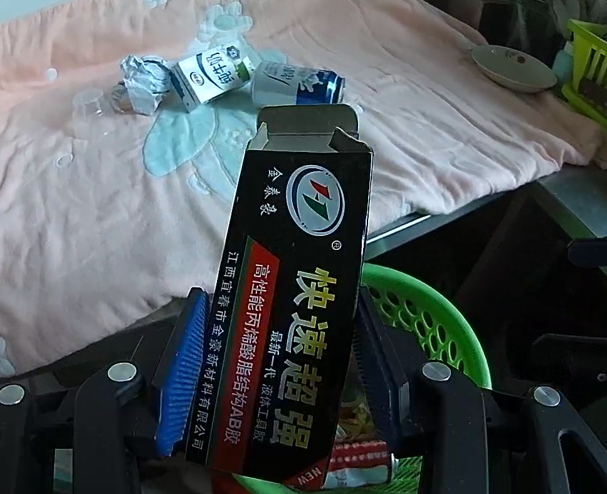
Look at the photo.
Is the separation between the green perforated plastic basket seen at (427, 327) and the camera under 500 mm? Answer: Yes.
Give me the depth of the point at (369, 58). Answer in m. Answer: 0.614
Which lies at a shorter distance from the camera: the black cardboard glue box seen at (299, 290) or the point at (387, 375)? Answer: point at (387, 375)
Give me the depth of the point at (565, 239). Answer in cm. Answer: 46.7
